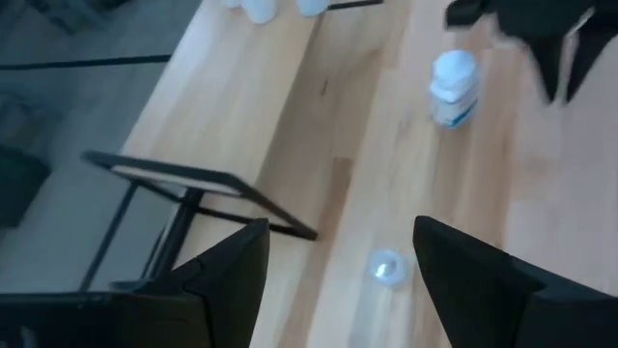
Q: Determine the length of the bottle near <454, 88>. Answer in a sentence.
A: The span of the bottle near <454, 88> along its longest direction is 9.0 centimeters.
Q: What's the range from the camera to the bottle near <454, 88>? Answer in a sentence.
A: The bottle near <454, 88> appears at a camera distance of 32.5 centimeters.
